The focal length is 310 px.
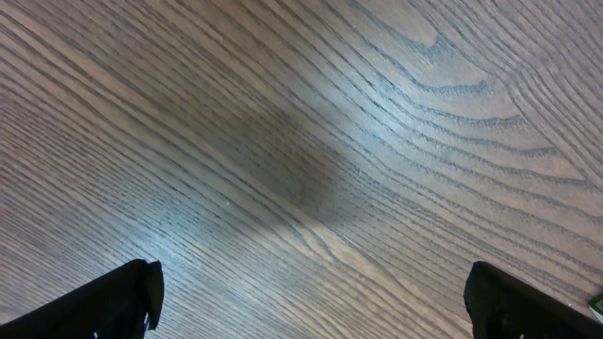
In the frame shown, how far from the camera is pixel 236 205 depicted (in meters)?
0.185

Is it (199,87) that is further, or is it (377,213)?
(377,213)

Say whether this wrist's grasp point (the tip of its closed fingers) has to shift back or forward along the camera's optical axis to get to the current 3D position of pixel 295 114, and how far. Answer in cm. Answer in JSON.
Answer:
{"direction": "forward", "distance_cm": 7.7}

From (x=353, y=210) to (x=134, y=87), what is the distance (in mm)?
143

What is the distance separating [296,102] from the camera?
171 mm

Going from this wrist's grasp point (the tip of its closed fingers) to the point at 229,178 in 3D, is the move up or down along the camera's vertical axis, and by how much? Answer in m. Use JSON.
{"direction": "up", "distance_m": 0.029}

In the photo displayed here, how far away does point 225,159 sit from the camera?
0.177 metres

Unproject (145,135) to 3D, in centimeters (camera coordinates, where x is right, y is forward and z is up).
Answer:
(-8.9, 17.1, 2.0)

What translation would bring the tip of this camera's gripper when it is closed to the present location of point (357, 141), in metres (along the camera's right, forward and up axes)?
(0.033, 0.083, 0.050)

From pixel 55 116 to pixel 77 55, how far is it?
0.119 ft

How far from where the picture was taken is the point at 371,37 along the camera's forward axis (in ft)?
0.538

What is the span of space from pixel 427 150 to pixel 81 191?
0.205 meters

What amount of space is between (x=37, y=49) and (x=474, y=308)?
226 mm

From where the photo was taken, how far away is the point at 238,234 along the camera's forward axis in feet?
0.623

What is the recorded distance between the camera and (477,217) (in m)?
0.194

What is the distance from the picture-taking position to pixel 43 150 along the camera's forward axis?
171 mm

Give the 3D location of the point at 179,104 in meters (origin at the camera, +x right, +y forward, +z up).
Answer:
(-0.068, 0.168, 0.037)

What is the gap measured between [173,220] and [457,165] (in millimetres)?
175

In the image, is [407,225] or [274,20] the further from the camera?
[407,225]

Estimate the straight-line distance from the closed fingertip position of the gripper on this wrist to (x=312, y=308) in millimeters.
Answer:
126

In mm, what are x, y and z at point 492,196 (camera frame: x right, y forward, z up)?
(119, 191, -16)

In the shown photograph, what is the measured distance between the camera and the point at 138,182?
0.585 ft

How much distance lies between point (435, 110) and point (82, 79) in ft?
0.642

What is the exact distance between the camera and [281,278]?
7.84 inches
